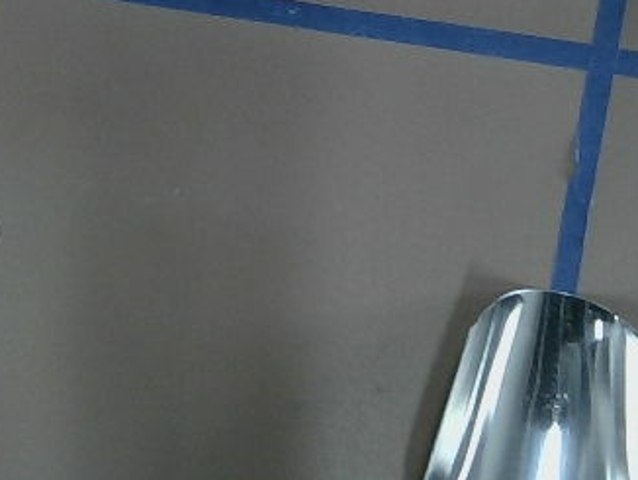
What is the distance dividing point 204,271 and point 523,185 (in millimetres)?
127

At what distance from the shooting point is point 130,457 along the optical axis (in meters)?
0.37

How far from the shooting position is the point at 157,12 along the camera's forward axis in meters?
0.34

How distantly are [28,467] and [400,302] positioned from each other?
0.16 metres

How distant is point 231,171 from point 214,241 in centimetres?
2.8

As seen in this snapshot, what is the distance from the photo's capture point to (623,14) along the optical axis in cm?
33.4

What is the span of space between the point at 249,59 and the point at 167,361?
0.12 metres

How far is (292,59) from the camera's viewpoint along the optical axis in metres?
0.34

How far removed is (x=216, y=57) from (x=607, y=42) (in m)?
0.15

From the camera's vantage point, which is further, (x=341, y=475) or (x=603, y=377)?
(x=341, y=475)

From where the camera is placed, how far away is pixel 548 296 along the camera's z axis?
1.116ft

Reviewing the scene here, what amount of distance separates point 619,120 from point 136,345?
205mm

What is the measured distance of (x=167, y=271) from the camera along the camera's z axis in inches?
14.02

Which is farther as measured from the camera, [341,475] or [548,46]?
[341,475]

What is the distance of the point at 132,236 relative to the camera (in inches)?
13.99

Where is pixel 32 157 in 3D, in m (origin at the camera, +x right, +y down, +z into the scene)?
(-0.113, -0.032, 0.354)

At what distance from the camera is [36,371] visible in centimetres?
36.5

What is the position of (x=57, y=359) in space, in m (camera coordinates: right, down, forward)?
(-0.103, 0.047, 0.363)

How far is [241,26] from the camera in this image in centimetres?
34.3

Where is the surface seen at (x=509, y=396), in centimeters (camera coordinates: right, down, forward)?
(7.0, 5.7, 33.7)
